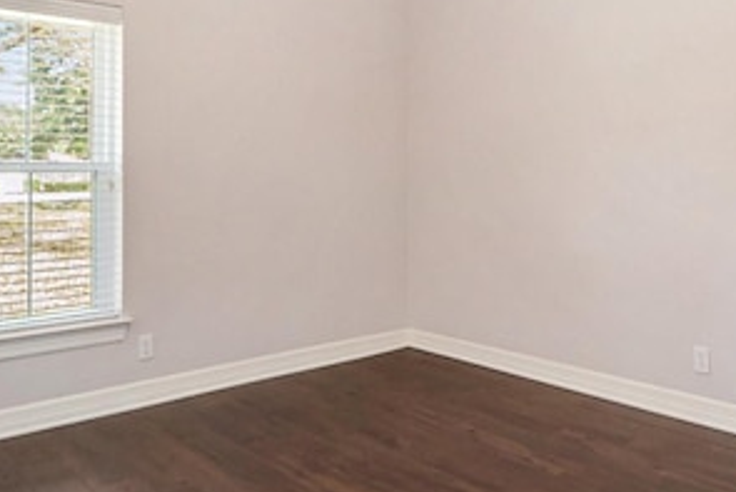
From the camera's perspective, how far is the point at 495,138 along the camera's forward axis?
166 inches

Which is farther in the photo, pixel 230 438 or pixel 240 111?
pixel 240 111

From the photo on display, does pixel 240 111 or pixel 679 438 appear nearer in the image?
pixel 679 438

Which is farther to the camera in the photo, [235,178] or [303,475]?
[235,178]

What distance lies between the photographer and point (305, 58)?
4.15m

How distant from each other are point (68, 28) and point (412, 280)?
262cm

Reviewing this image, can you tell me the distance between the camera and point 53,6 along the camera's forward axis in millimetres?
3173

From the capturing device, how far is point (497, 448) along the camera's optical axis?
3159 mm

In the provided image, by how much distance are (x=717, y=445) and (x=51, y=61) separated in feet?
11.2

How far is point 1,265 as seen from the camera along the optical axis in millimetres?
3240

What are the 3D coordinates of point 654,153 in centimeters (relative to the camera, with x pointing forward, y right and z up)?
(349, 142, 46)

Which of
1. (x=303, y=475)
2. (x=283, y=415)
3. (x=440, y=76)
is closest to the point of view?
(x=303, y=475)

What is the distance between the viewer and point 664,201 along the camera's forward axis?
347 centimetres

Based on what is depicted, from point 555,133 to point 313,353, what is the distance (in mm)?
1901

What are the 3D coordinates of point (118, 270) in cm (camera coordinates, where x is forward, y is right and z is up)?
(355, -122, -11)

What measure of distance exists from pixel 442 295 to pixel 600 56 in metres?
1.80

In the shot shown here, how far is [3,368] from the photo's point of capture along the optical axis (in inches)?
128

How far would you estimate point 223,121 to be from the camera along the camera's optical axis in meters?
3.83

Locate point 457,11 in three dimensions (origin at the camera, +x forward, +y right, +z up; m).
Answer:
(4.34, 0.56, 1.48)

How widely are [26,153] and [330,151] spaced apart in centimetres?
173

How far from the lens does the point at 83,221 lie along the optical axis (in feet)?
11.3

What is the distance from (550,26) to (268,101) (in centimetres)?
164

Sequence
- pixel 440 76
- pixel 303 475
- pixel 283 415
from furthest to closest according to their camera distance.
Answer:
1. pixel 440 76
2. pixel 283 415
3. pixel 303 475
